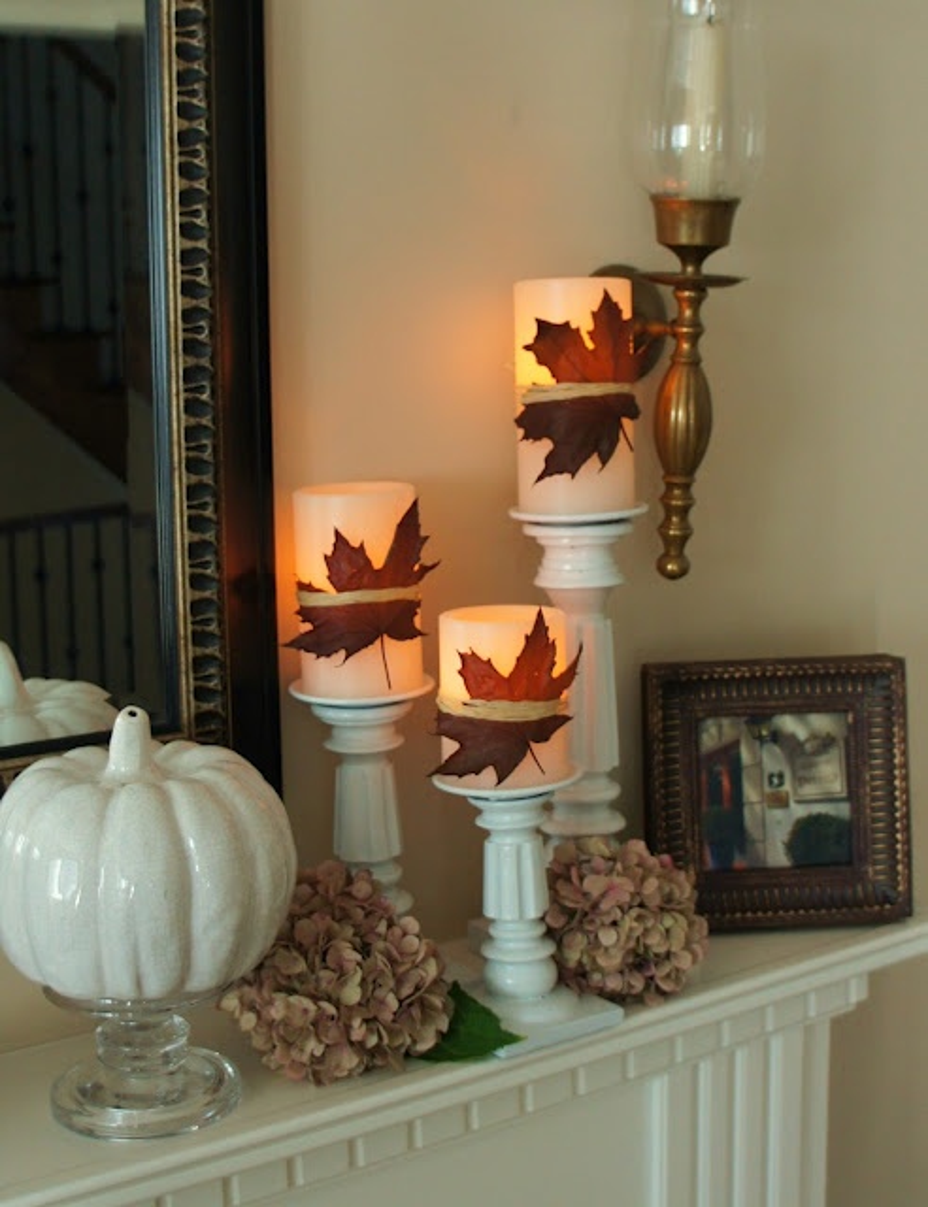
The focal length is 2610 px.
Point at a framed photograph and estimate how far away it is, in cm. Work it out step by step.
Pixel: (781, 787)
Opposite edges: (681, 662), (889, 921)
Apparent span = sqrt((889 - 681)**2 + (921 - 662)**2) = 332 px
True span ~ 22.5 cm
Depth = focal length * true span / apparent span = 2610 * 22.5 / 332 = 176.9 cm
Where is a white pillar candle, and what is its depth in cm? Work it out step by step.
Pixel: (544, 387)
Opposite edges: (559, 280), (574, 517)
Apparent span = sqrt((574 - 559)**2 + (517 - 280)**2) = 237 px
True span ~ 15.1 cm
Depth = focal length * true span / apparent span = 2610 * 15.1 / 237 = 166.3 cm
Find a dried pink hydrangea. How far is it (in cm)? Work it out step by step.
Pixel: (342, 983)
Opposite edges: (278, 1068), (395, 911)
Apparent span = sqrt((395 - 278)**2 + (1068 - 911)**2) = 196 px
True span ~ 11.3 cm
Depth = focal length * true span / apparent span = 2610 * 11.3 / 196 = 150.5 cm
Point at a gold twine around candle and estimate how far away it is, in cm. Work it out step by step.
Pixel: (502, 708)
Opposite edges: (438, 708), (564, 710)
Apparent span = sqrt((564 - 438)**2 + (710 - 708)**2) = 126 px
True span ~ 7.5 cm
Depth = focal length * true span / apparent span = 2610 * 7.5 / 126 = 155.4 cm
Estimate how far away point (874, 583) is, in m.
1.92
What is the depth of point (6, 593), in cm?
150.5
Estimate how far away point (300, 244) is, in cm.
162.2
